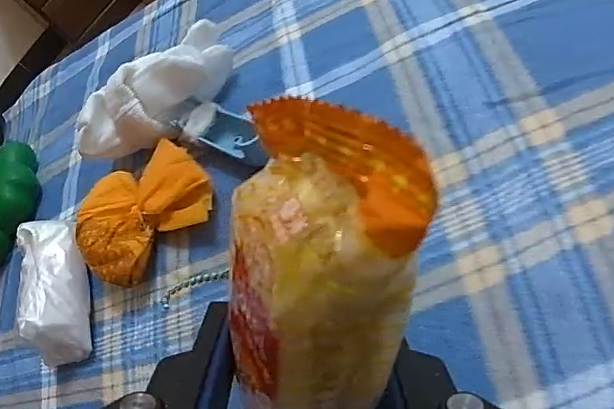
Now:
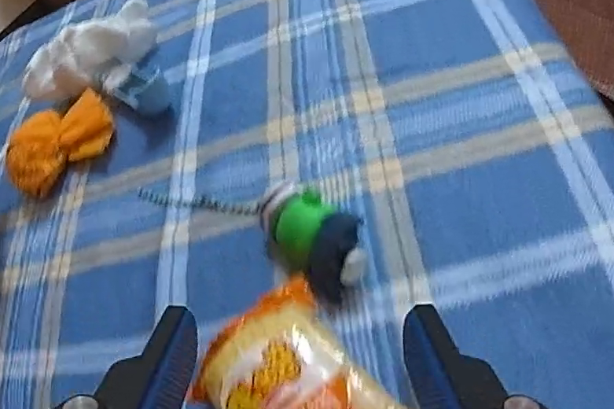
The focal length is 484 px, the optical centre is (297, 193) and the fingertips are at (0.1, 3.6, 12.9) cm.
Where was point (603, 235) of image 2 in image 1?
out of view
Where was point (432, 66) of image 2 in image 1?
[598, 77]
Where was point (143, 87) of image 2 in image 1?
[244, 132]
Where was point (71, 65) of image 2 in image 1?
[137, 112]
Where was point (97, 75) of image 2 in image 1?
[173, 121]
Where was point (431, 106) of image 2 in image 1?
out of view
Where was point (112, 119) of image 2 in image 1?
[206, 176]
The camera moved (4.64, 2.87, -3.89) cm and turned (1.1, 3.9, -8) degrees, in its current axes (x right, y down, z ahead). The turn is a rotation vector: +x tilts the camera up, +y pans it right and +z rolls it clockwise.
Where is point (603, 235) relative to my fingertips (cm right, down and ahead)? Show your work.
In image 1: out of view, so can't triangulate
Estimated depth ≈ 12.8 cm
Right of the camera ≈ 9.5 cm
Down from the camera ≈ 1.3 cm
From the fingertips = (right, down, depth) − fingertips = (9.5, 1.3, 12.8) − (0.1, 3.6, 12.9) = (9.4, -2.3, -0.1) cm
Would closing now pinch that exact spot? no
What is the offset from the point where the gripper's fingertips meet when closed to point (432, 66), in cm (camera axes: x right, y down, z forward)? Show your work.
In image 1: (598, 77)
Lens distortion: too large to triangulate
Estimated depth ≈ 19.2 cm
Right of the camera ≈ 5.6 cm
Down from the camera ≈ -5.3 cm
From the fingertips = (right, down, depth) − fingertips = (5.6, -5.3, 19.2) − (0.1, 3.6, 12.9) = (5.5, -8.9, 6.3) cm
Would closing now pinch that exact spot? no
